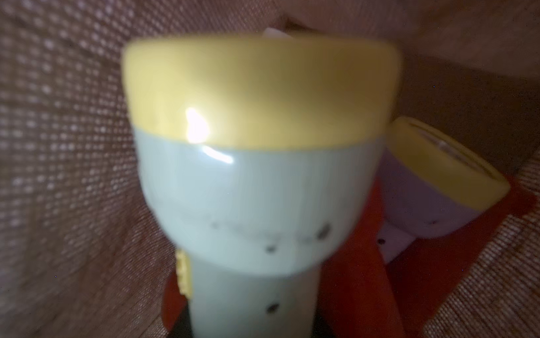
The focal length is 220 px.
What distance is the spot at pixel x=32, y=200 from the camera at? around 2.2 in
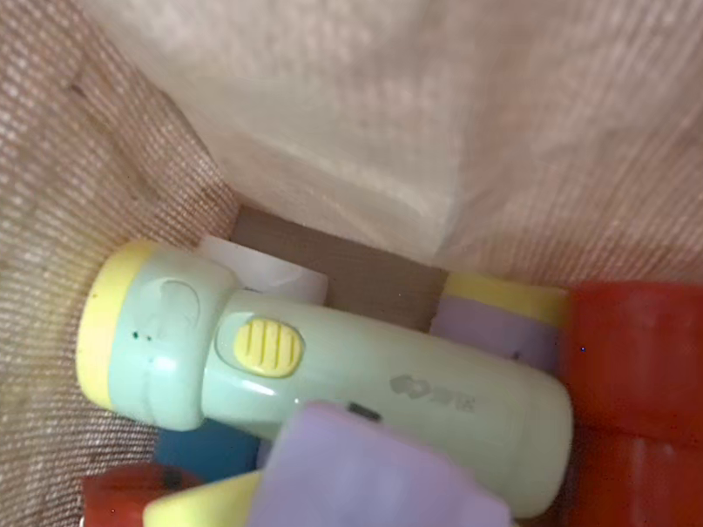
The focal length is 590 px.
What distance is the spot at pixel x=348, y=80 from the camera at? around 3.4 in
